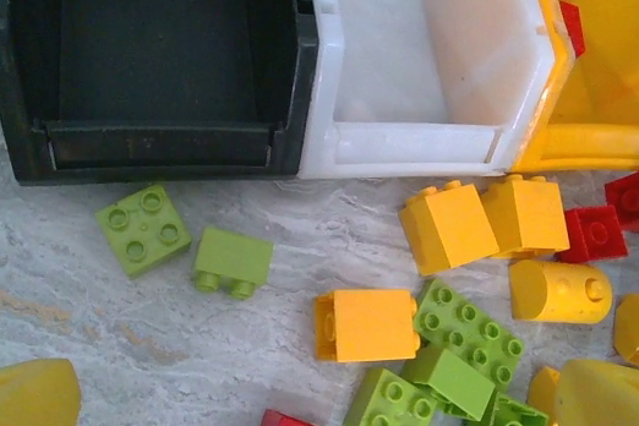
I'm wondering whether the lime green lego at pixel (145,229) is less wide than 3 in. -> yep
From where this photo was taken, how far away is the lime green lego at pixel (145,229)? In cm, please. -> roughly 21.3 cm
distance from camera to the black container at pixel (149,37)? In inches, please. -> roughly 10.1 in
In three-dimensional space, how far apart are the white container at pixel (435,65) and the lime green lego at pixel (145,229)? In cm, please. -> roughly 20.8 cm
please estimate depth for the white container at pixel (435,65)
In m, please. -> roughly 0.309 m
